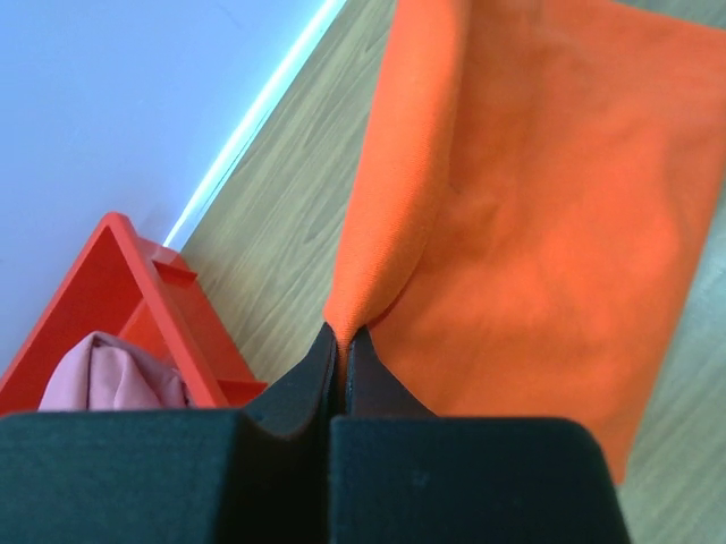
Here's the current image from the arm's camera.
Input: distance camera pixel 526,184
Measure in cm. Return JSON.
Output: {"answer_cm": 22.7}
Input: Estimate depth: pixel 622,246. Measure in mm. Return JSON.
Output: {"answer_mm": 221}
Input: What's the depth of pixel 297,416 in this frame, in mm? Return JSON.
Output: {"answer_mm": 75}
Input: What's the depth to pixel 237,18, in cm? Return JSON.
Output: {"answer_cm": 40.3}
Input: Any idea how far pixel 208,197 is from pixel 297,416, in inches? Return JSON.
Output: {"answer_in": 16.9}
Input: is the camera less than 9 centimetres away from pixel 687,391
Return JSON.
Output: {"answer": false}
